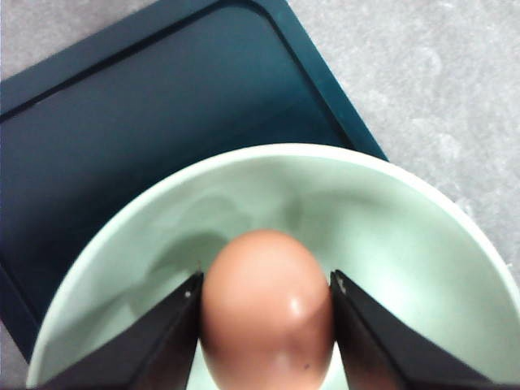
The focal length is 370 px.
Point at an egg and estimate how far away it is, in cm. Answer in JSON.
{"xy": [268, 333], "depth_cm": 9.4}
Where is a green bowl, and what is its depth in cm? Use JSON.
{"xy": [372, 223], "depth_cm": 12.7}
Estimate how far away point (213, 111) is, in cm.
15.7
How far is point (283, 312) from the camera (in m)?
0.10
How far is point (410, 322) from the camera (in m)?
0.14
